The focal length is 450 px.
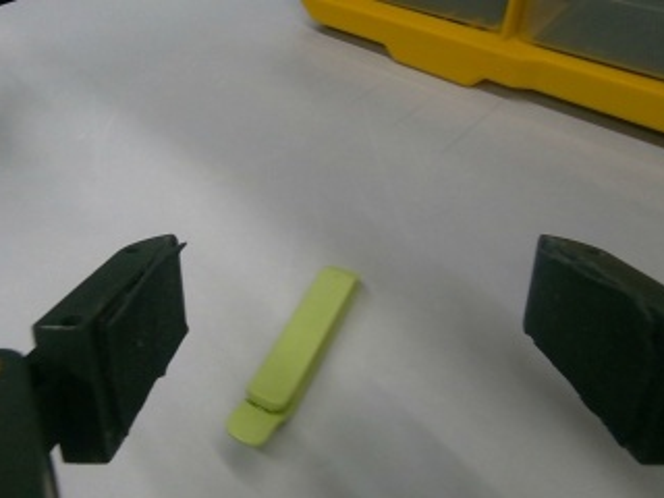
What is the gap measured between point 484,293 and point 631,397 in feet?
0.273

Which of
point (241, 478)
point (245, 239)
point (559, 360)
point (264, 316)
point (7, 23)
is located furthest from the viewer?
point (7, 23)

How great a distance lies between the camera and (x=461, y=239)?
0.174 m

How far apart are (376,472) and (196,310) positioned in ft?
0.263

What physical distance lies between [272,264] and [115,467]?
8.2 cm

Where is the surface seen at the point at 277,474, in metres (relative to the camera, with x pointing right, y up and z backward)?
(-0.015, -0.062, -0.123)

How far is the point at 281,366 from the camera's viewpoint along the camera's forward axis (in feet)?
0.433

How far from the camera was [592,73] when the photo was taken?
0.200 meters

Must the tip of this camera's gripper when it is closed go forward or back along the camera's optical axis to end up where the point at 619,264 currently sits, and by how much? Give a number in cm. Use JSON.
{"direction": "back", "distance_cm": 2.4}

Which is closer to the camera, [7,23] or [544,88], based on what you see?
[544,88]

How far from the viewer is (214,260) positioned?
17.3 cm

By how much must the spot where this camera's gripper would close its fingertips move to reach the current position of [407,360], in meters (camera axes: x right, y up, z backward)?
(0.018, -0.029, -0.031)

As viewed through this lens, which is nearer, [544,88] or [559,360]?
[559,360]

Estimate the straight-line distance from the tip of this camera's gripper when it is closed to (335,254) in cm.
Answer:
6.0

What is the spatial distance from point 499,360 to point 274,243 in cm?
9.0

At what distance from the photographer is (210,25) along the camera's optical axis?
12.19 inches

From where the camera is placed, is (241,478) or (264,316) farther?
(264,316)

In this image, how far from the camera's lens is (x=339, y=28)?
27.8 centimetres

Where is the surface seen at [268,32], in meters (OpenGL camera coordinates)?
(-0.042, 0.145, -0.299)

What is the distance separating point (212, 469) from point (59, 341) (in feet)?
0.259

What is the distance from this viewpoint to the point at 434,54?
0.798ft

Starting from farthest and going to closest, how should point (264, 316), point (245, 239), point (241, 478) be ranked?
point (245, 239), point (264, 316), point (241, 478)

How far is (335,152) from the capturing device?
212 mm

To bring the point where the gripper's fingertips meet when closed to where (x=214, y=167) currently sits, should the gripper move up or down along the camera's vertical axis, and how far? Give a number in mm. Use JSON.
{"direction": "up", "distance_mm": 45}

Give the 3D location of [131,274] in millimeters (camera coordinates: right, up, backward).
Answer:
(-35, -5, -77)

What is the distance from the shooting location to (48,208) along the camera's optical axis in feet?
0.645

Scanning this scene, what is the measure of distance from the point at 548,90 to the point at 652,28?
0.044 meters
